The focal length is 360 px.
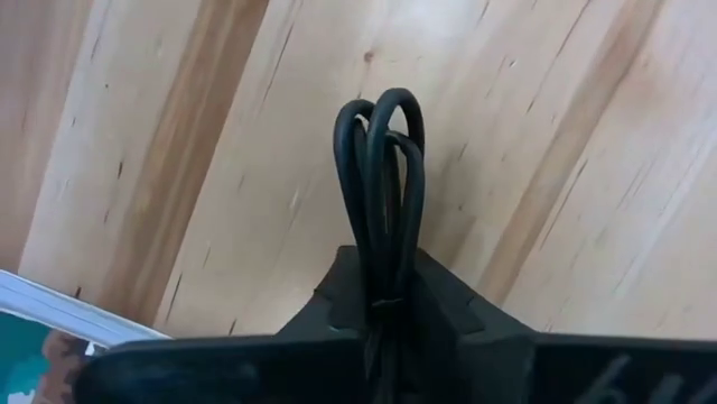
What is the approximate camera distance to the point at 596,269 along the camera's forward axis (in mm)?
106

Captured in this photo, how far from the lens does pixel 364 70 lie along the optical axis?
9.5 cm

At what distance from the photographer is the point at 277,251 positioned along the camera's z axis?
0.343 ft

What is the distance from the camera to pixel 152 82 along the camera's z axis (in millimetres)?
96

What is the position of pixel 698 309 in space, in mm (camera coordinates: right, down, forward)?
(102, 31, 109)

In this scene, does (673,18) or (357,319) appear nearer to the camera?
(357,319)

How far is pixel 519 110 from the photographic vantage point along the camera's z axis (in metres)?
0.097

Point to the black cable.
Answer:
[381,184]

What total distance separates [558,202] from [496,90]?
3.6cm

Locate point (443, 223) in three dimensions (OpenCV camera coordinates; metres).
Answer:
(0.023, 0.005, 0.103)

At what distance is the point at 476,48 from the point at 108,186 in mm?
107

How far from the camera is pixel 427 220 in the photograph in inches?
4.05

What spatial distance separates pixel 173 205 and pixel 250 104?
36mm

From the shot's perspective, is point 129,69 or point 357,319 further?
point 129,69

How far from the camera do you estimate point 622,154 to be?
9.9cm

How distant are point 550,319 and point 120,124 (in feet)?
0.445

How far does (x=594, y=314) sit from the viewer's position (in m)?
0.109

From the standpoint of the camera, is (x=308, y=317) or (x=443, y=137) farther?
(x=443, y=137)
